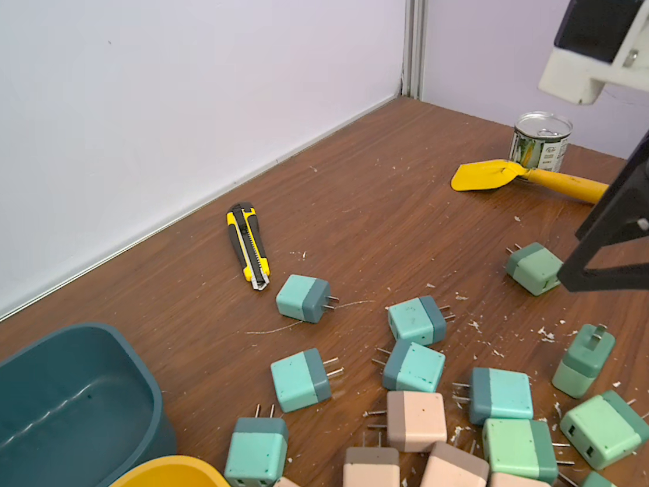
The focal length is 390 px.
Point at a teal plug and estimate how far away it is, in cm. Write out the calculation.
Position in the image: (589, 353)
Edge pixels: (565, 392), (604, 326)
Size in pixels = √((604 − 565)² + (392 − 326)²) = 77 px
Actual size ≈ 6.1 cm
Distance = focal length × actual size / size in pixels = 390 × 6.1 / 77 = 30.9 cm
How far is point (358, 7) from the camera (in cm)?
66.4
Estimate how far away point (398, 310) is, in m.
0.379
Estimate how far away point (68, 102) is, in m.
0.438
